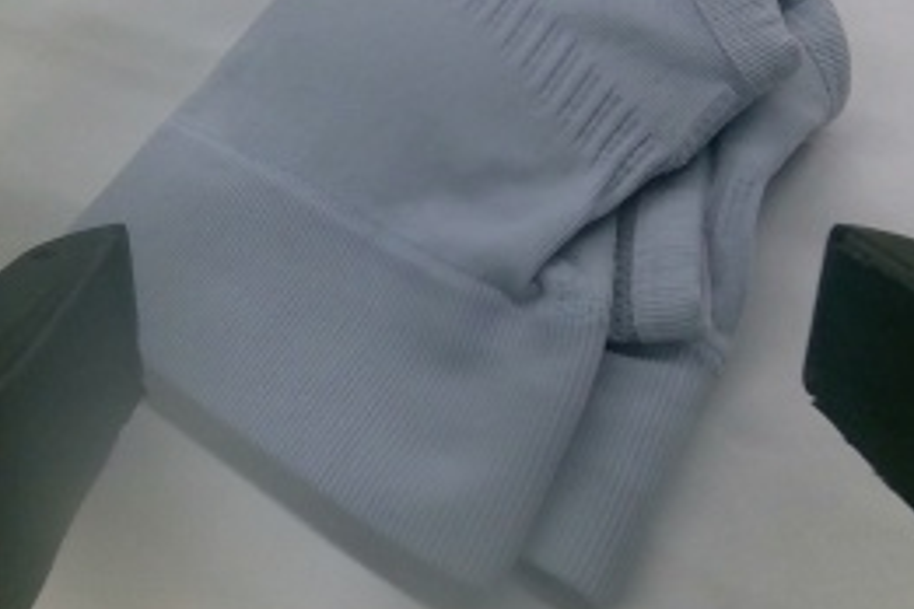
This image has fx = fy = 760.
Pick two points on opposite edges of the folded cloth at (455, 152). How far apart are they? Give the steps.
True span ≈ 14.0 cm
Endpoints: (268, 14), (726, 354)
Span in pixels = √((726 − 268)² + (354 − 14)²) = 570 px
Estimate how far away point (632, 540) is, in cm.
14.3
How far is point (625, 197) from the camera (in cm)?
16.5
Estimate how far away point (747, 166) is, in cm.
17.3
